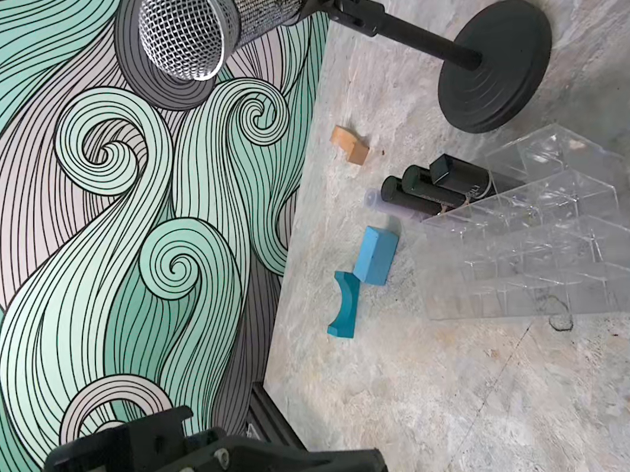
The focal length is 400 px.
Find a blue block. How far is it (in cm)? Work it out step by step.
Location: (379, 244)
Opposite edges: (368, 284), (383, 229)
Size in the image = √((383 − 368)² + (284 − 229)²) = 57 px
Physical size ≈ 6.0 cm
Distance from the camera = focal length × physical size / size in the image = 400 × 6.0 / 57 = 42.1 cm
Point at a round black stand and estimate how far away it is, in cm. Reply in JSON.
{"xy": [482, 96], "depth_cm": 35.0}
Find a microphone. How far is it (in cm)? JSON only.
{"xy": [201, 16], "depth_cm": 21.5}
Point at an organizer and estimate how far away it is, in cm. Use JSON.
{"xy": [533, 251], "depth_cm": 29.6}
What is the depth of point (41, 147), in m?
0.577
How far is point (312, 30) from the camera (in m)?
0.730
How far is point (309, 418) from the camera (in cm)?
58.1
